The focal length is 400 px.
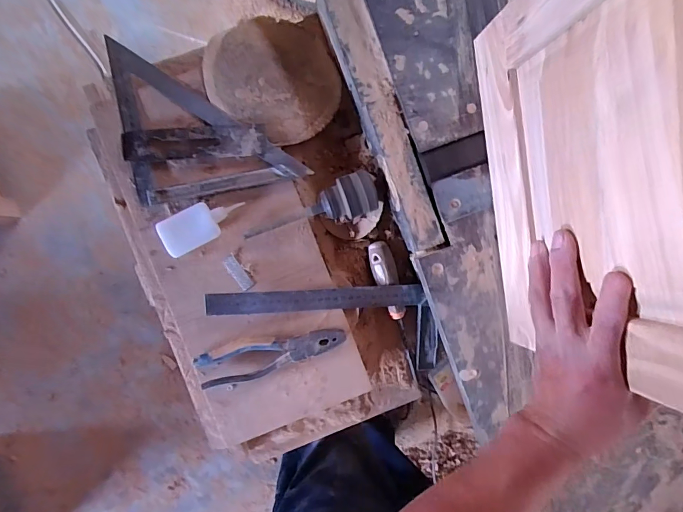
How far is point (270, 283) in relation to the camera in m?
0.511

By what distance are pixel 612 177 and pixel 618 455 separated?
0.379 meters

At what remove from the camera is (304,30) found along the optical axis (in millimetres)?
519

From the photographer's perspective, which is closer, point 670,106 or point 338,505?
point 670,106

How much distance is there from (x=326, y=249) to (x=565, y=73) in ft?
1.044

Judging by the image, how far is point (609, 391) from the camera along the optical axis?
306mm

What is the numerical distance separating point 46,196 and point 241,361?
105.3cm

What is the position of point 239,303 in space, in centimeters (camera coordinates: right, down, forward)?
(-12.7, 5.9, 49.9)

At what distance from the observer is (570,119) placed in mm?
324

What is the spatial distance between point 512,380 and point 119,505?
1.416 m

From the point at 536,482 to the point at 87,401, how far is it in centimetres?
137.6

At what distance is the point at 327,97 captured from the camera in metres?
0.516

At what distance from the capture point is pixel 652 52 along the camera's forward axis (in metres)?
0.250

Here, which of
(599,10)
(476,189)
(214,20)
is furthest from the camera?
(214,20)

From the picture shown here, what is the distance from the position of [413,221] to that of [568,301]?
0.189 meters

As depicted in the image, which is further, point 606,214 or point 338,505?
point 338,505

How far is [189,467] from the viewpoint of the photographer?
1.266m

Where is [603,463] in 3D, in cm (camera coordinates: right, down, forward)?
(31.7, 25.1, 48.0)

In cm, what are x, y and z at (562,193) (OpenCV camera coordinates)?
(19.2, -5.4, 34.7)

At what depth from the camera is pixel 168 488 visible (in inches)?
49.56

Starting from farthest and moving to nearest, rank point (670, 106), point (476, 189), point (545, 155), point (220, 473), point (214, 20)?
point (220, 473) > point (214, 20) > point (476, 189) > point (545, 155) > point (670, 106)

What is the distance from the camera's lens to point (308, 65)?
51.7cm

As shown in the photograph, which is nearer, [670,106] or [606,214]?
[670,106]
